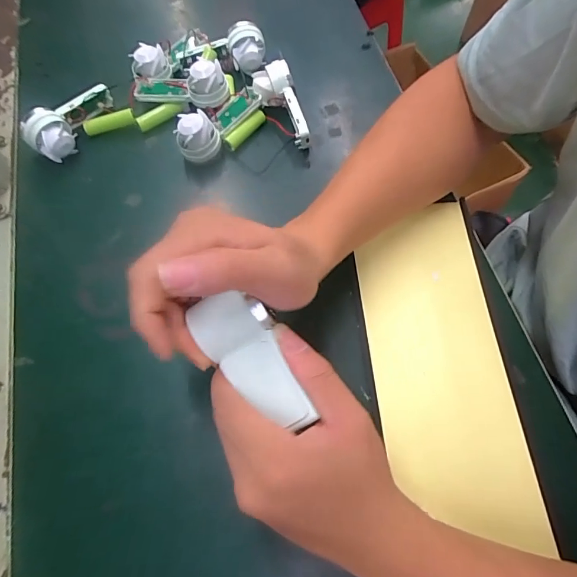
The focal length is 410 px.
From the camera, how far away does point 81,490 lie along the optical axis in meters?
0.286

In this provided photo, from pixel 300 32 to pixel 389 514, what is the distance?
50.1 cm

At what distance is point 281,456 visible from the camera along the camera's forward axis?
0.199 m

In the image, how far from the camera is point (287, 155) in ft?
1.302

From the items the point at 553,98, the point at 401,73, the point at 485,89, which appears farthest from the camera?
the point at 401,73

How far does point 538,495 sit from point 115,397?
30.4cm

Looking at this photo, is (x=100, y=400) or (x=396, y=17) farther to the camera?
(x=396, y=17)

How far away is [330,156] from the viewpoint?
1.299 ft

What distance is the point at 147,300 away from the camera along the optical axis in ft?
0.669

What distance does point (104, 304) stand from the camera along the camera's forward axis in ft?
1.109

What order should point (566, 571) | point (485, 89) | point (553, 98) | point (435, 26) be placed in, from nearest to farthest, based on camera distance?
point (566, 571), point (553, 98), point (485, 89), point (435, 26)

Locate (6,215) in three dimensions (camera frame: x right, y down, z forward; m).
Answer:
(-0.262, -0.068, 0.377)

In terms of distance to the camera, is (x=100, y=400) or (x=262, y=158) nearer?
(x=100, y=400)

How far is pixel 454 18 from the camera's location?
1485mm

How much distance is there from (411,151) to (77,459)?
0.333 metres

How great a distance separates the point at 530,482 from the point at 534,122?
0.246 m

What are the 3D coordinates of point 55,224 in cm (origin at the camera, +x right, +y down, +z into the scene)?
(-21.4, -5.9, 37.3)

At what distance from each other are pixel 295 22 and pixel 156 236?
32.9cm

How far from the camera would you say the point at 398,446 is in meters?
0.297

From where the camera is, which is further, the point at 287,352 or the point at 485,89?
the point at 485,89

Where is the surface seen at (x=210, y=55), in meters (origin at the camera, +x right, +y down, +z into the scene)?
(-0.080, -0.239, 0.415)

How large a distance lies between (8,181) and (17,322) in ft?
0.461

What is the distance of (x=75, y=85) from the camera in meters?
0.461
